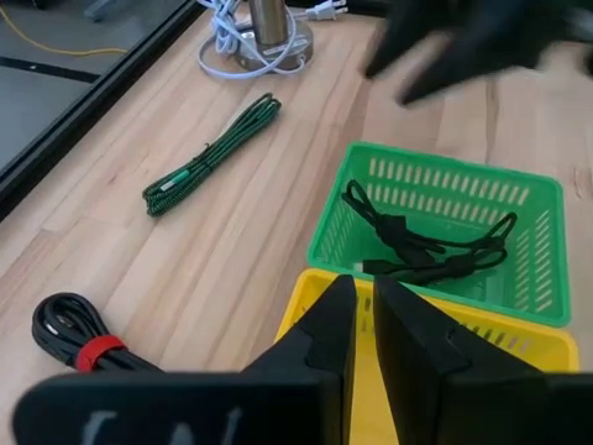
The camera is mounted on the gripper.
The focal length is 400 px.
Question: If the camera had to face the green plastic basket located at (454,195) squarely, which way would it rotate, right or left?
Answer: right

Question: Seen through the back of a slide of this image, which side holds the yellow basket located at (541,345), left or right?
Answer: left

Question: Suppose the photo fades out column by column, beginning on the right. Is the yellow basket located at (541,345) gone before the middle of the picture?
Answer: yes

